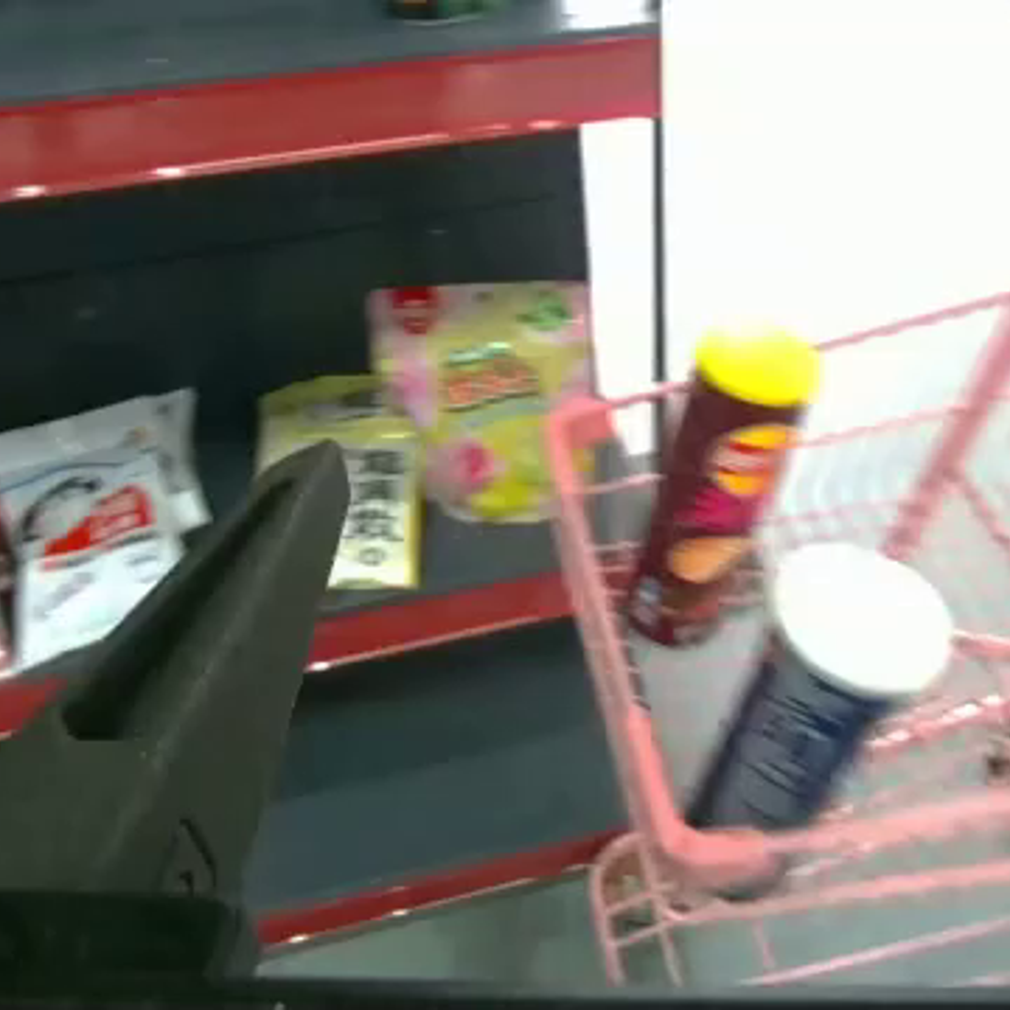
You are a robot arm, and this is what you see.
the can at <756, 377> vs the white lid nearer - the white lid
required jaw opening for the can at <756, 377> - 5.7 centimeters
